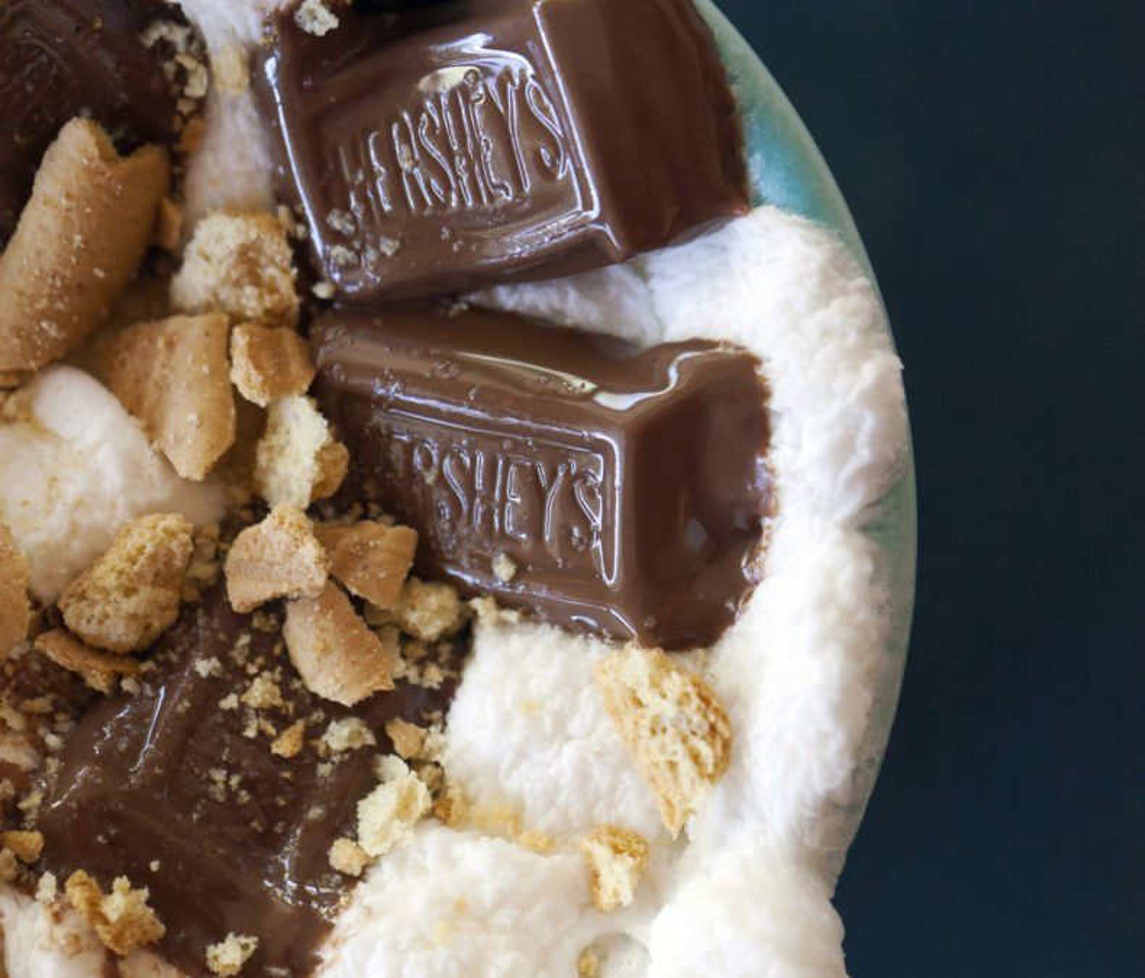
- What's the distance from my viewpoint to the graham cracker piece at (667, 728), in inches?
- It's about 4.4 inches away.
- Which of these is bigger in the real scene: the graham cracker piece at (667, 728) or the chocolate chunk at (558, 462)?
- The chocolate chunk.
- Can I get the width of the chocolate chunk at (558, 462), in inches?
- That'd be about 0.8 inches.
